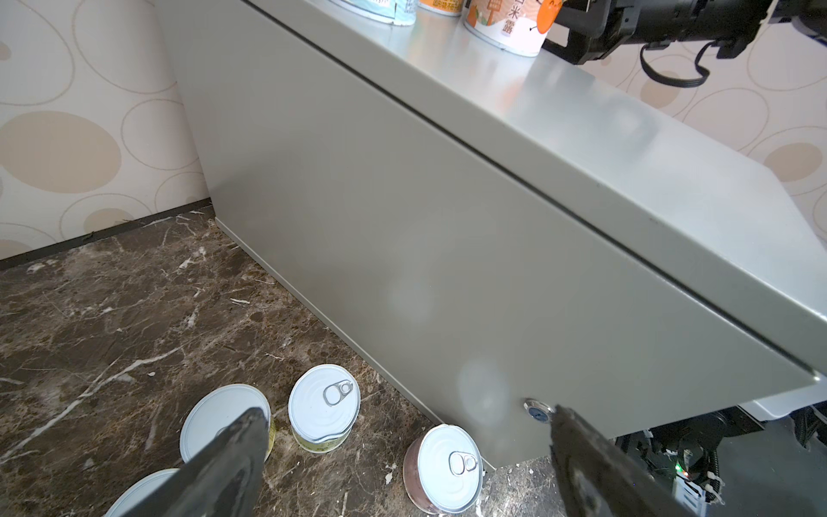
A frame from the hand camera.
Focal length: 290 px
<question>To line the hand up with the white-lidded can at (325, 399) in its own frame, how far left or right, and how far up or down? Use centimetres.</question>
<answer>Move 8.9 cm left and 18.2 cm down.</answer>
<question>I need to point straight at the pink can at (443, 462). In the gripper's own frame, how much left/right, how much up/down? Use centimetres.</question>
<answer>The gripper should go 3.9 cm right and 23.5 cm down.</answer>
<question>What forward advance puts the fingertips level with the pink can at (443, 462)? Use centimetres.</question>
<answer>About 12.5 cm.</answer>
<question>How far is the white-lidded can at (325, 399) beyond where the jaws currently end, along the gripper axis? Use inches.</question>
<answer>6.2 in or so.</answer>
